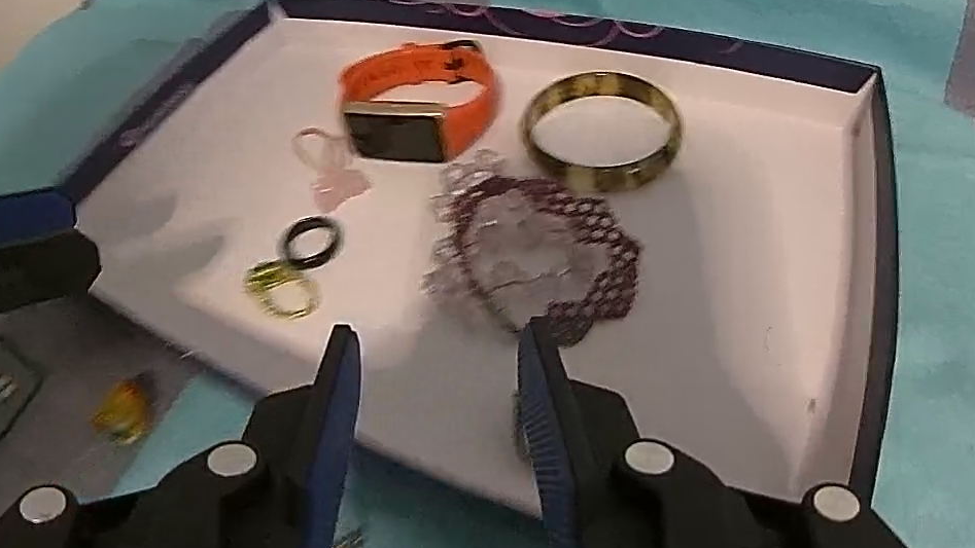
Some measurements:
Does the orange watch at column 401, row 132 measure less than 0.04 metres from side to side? nope
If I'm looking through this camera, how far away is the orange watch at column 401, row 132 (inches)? 9.4
